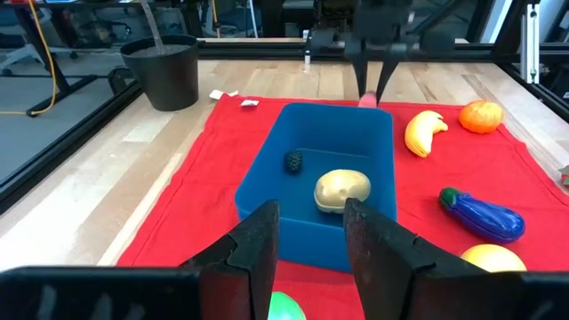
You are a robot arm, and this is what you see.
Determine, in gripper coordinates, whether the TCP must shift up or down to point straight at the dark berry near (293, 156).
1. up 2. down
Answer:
2
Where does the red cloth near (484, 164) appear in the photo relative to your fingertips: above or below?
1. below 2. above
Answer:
2
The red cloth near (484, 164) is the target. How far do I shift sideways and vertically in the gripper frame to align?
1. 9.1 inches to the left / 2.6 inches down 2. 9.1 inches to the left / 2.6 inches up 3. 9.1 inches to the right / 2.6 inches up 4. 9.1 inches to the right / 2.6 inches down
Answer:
4
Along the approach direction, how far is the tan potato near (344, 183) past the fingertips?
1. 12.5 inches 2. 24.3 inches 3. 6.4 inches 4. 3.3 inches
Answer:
3
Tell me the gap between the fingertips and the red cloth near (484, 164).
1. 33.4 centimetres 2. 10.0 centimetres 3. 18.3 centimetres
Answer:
1
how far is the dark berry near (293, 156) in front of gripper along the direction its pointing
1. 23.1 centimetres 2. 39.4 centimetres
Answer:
1
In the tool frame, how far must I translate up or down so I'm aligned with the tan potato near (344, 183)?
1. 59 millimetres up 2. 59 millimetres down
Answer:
2
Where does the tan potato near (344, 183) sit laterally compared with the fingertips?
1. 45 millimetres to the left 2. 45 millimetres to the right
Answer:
2
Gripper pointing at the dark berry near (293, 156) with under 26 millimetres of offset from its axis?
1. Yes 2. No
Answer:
2
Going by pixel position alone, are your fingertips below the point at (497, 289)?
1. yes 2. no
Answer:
2
